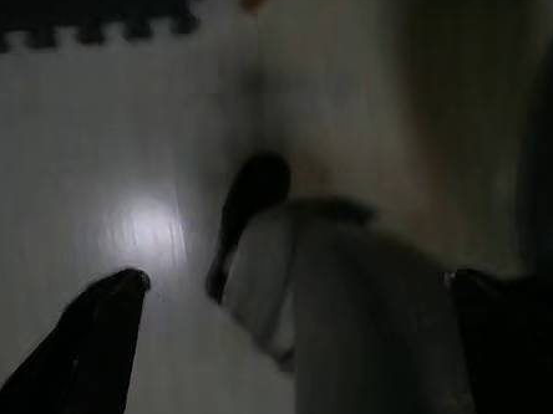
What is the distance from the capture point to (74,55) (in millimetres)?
589

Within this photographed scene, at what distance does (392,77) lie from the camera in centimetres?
62.7

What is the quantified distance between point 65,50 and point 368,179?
389 mm

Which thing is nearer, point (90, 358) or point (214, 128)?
point (90, 358)

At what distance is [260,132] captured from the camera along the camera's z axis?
0.621 m

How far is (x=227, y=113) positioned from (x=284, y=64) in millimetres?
89

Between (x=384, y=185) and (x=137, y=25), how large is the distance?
1.141 ft

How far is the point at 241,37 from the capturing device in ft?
1.998

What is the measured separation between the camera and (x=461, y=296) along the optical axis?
109 millimetres

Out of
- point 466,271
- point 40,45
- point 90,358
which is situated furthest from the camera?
point 40,45

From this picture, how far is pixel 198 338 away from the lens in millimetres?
625

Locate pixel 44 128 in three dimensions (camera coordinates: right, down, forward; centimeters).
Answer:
(-27.4, -9.3, 59.4)

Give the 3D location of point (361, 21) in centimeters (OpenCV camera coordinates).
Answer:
(10.1, -22.0, 61.6)

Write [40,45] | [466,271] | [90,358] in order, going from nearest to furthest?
[90,358] → [466,271] → [40,45]

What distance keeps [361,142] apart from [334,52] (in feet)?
0.364

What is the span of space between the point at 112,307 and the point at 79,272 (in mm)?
559

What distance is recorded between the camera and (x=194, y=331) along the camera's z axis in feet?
2.041

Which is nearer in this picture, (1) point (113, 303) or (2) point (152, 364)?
(1) point (113, 303)

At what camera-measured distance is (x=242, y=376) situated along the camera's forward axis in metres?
0.639

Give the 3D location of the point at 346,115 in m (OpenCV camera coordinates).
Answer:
(0.084, -0.110, 0.617)

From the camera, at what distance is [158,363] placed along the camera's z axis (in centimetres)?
61.7

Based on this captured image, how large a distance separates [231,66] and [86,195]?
23.3 cm

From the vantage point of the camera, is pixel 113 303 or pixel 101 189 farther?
pixel 101 189
